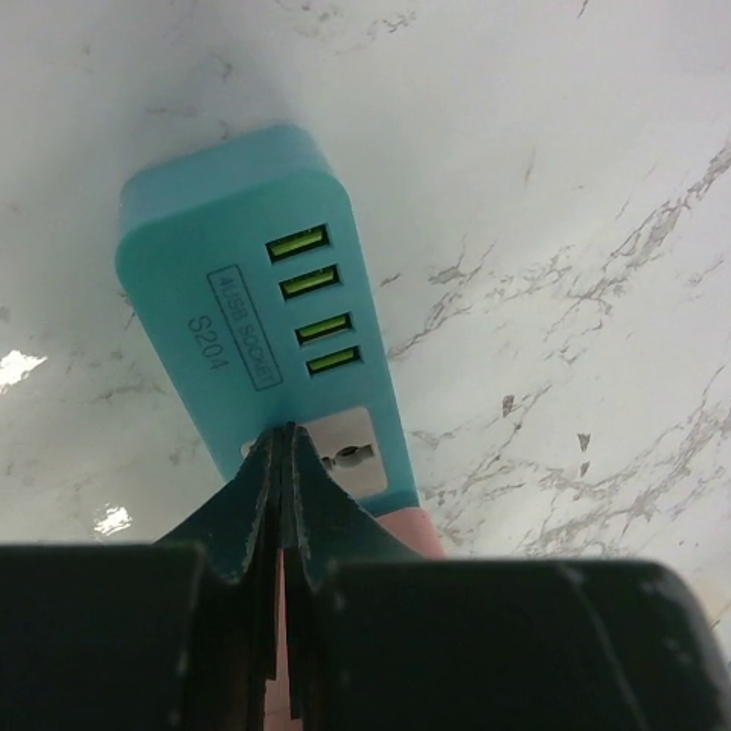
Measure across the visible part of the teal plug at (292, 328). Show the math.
Actual span: about 4.9 cm
Endpoints: (162, 360), (373, 309)
Apparent span = sqrt((373 - 162)^2 + (360 - 309)^2) = 217 px
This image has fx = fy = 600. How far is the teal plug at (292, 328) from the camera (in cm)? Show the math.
Distance from the camera = focal length * actual span / apparent span = 600 * 4.9 / 217 = 13.5 cm
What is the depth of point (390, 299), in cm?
18.6
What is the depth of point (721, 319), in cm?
26.7
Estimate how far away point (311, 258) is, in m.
0.124
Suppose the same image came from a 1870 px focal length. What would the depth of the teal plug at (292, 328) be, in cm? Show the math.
Distance from the camera = focal length * actual span / apparent span = 1870 * 4.9 / 217 = 42.2 cm
